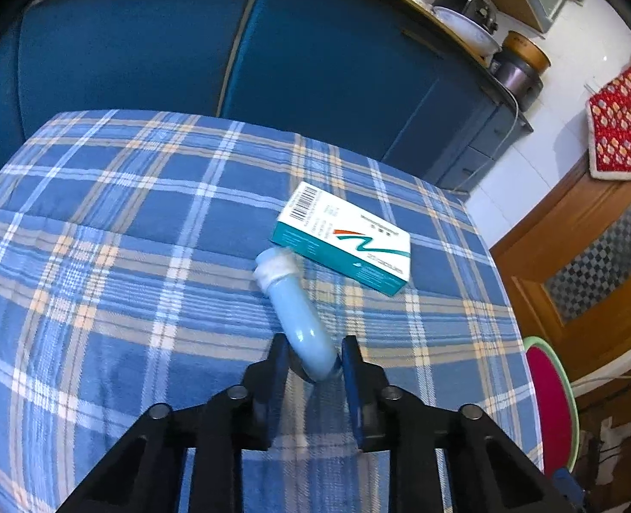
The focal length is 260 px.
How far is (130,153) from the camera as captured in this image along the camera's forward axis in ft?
0.543

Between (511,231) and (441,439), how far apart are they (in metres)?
1.318

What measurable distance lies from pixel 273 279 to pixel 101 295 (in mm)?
94

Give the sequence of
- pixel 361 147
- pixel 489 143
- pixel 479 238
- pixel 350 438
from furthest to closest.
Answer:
pixel 489 143 > pixel 361 147 > pixel 479 238 > pixel 350 438

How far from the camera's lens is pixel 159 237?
0.135 meters

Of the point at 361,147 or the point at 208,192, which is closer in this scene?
the point at 208,192

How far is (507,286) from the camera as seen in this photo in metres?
1.027

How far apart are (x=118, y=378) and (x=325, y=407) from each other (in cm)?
10.0

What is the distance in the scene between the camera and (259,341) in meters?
0.123

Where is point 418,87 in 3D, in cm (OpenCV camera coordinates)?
(24.5, -41.1, 50.6)

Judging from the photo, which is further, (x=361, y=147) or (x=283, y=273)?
(x=361, y=147)

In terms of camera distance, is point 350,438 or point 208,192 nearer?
point 350,438

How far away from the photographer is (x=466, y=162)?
89.7 cm

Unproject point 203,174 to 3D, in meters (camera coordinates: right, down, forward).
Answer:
(-0.083, -0.062, 0.177)

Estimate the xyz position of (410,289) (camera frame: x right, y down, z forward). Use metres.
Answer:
(0.069, 0.023, 0.181)

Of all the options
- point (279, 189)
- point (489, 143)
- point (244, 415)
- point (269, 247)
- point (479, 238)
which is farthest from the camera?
point (489, 143)

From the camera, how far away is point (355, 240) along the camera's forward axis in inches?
6.32

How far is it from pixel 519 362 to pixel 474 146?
3.012 feet

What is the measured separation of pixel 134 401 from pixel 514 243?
134.2cm

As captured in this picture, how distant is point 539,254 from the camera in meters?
0.866

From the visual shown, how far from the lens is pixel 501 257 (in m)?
1.037

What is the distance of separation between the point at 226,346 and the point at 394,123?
65.5 centimetres

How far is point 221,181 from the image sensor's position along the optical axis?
0.179 metres
